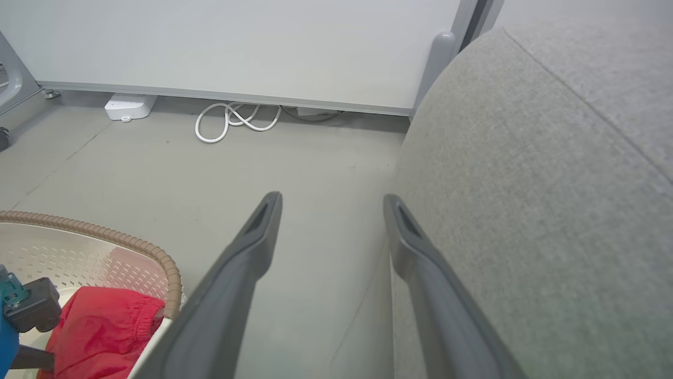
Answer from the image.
please estimate depth for the seat at (525, 210)
In inches, please. Just the number.
4.2
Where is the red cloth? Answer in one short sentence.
The red cloth is in the basket.
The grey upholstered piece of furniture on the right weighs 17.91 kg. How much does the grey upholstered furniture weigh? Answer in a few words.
17.91 kg
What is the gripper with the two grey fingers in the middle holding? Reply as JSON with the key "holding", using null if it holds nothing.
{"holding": null}
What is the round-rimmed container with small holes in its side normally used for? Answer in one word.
Storage
